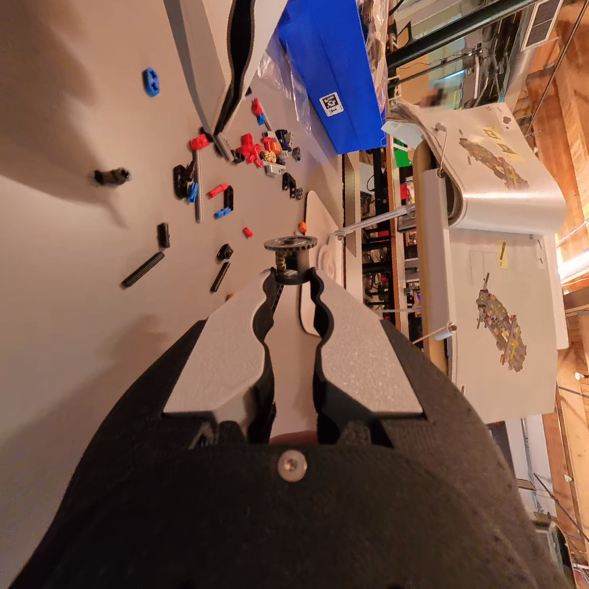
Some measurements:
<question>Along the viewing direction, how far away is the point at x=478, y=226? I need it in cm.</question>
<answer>31.0 cm, roughly.</answer>
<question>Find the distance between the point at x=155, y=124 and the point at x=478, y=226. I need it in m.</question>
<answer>It's about 0.355 m.</answer>
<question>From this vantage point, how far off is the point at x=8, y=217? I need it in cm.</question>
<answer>10.4 cm, roughly.</answer>
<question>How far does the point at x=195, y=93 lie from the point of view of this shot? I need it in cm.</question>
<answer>Approximately 11.1 cm.</answer>
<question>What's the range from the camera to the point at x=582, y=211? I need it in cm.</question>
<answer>423.6 cm from the camera.</answer>
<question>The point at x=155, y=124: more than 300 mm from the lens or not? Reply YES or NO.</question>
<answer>NO</answer>
